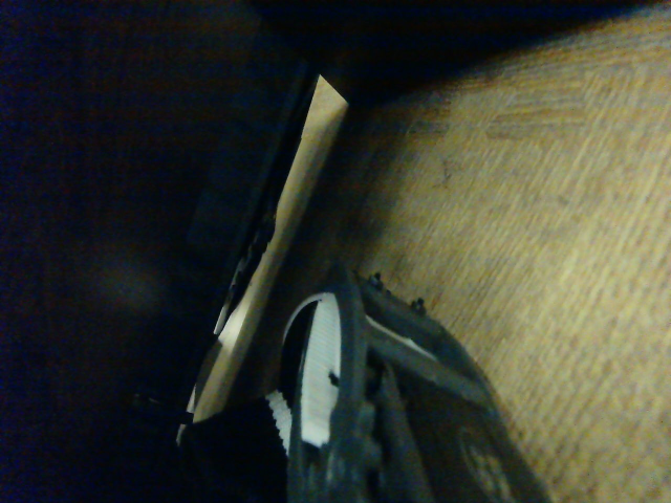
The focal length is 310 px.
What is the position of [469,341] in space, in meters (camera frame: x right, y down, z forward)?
(0.042, 0.031, 0.086)

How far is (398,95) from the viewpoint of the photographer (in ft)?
0.606

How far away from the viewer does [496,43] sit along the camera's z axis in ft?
0.390

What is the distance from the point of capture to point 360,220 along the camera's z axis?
6.72 inches

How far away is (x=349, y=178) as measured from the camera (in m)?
0.207

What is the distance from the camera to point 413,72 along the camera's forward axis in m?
0.170

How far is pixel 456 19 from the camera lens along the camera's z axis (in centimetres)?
12.2

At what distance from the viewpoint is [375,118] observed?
20.3 centimetres

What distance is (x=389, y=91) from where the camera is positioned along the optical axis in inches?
7.85

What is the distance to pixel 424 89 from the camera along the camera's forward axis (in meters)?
0.160
